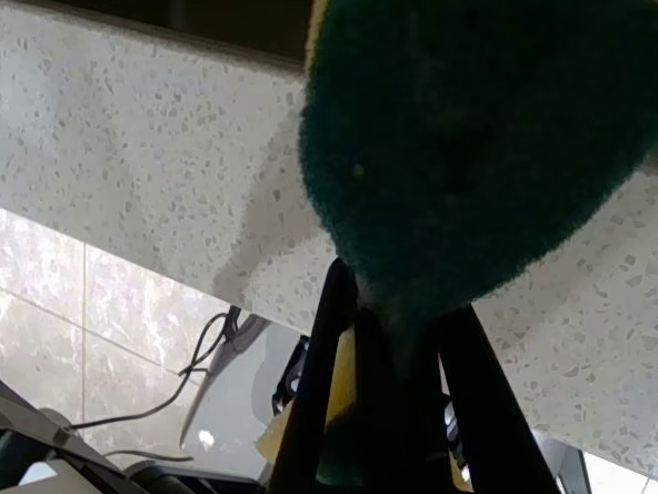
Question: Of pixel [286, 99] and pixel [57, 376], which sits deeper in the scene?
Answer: It would be pixel [57, 376].

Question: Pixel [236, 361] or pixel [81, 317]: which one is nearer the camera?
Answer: The nearer one is pixel [236, 361].

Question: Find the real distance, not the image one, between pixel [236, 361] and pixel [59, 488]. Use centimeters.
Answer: I get 72.2 cm.

